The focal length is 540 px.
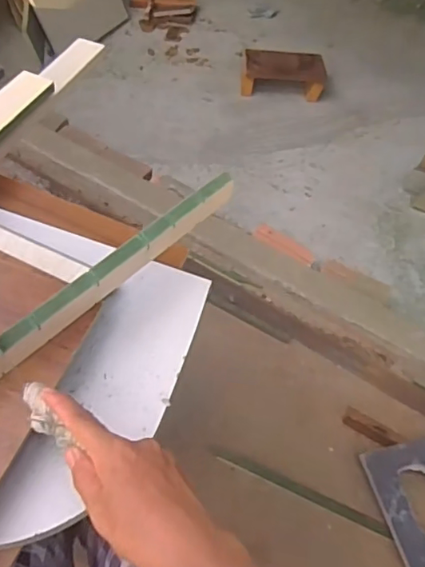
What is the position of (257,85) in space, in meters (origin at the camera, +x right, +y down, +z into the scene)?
(0.172, -0.764, 2.025)

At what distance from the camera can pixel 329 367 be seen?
4.083 feet

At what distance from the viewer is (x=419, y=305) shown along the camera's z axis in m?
1.593

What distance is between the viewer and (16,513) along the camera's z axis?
455 millimetres

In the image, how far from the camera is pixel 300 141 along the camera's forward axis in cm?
194.3

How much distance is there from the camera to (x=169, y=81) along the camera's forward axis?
2.092 metres

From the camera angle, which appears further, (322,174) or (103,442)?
(322,174)

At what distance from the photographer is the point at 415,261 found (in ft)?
5.537

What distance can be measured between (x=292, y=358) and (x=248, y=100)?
46.44 inches

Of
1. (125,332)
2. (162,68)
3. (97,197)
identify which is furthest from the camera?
(162,68)

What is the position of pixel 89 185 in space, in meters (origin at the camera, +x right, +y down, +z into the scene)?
(-0.340, -0.272, 1.430)

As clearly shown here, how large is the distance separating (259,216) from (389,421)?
2.471 feet

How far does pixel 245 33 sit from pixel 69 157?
1.319 metres

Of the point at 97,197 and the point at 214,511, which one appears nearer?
the point at 214,511

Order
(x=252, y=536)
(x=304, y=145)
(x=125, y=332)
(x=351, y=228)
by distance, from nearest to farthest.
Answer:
1. (x=125, y=332)
2. (x=252, y=536)
3. (x=351, y=228)
4. (x=304, y=145)

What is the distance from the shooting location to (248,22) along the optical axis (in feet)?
7.876

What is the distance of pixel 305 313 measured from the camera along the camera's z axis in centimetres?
130.3

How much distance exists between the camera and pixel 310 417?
1.178 metres

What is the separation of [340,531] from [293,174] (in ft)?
3.693

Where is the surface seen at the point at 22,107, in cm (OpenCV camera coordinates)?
(-25.1, -23.3, 66.6)

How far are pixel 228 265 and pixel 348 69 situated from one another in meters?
1.312

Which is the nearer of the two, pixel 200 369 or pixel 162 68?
pixel 200 369

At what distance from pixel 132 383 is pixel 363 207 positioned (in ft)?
4.739
